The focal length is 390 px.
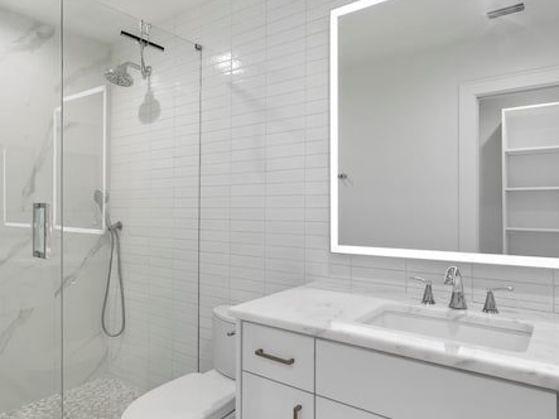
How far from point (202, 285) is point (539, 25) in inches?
79.6

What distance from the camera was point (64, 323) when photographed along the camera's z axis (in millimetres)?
2004

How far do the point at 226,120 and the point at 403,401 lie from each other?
168cm

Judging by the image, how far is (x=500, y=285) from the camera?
1373 mm

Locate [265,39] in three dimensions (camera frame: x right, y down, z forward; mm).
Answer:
(-71, -899, 2030)

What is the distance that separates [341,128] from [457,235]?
69 centimetres

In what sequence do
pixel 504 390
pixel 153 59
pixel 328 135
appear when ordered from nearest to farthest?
pixel 504 390, pixel 328 135, pixel 153 59

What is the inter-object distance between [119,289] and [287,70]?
1.48 meters

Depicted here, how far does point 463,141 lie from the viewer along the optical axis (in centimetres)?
145

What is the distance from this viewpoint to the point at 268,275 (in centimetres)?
202

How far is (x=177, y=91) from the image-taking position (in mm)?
2275

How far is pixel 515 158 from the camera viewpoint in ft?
4.43

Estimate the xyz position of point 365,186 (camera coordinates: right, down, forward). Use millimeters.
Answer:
(383, -105, 1702)

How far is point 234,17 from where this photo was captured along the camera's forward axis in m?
2.17

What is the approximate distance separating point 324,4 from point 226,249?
53.7 inches

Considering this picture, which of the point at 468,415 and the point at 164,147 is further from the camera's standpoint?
the point at 164,147

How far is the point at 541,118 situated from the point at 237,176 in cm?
142

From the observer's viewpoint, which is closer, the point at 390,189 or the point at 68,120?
the point at 390,189

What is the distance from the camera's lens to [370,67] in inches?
66.3

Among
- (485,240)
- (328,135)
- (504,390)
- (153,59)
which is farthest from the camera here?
(153,59)

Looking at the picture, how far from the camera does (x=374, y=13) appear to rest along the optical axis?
1653mm

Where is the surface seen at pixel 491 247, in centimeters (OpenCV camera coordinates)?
(78, 14, 139)

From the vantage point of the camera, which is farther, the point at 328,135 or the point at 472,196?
the point at 328,135
